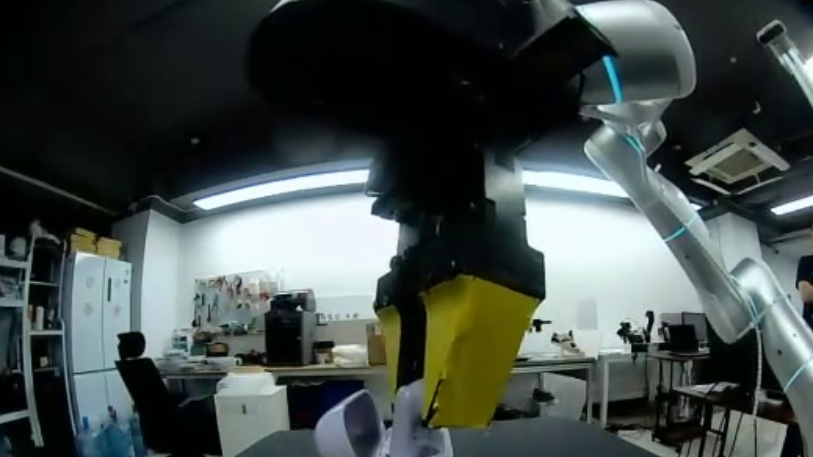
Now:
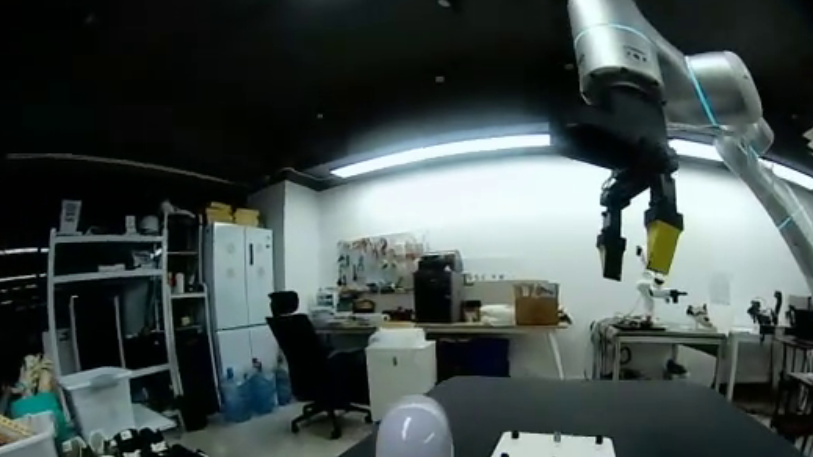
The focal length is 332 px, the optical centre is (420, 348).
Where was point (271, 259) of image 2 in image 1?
[129, 295]
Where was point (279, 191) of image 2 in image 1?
[143, 221]
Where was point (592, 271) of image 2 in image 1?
hidden
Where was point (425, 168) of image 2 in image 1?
[285, 202]
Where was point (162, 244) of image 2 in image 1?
[26, 272]
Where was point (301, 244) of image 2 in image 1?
[158, 281]
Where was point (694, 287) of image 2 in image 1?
[559, 314]
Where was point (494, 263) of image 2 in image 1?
[348, 302]
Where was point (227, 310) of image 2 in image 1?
[83, 351]
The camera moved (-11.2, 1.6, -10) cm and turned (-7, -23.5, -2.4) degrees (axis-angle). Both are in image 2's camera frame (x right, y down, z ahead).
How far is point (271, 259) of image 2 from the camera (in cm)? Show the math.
In image 1: (129, 295)
Lens distortion: too large to triangulate
Estimated depth ≈ 335.7 cm
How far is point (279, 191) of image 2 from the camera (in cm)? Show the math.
In image 1: (143, 221)
Lens distortion: too large to triangulate
Estimated depth ≈ 337.0 cm
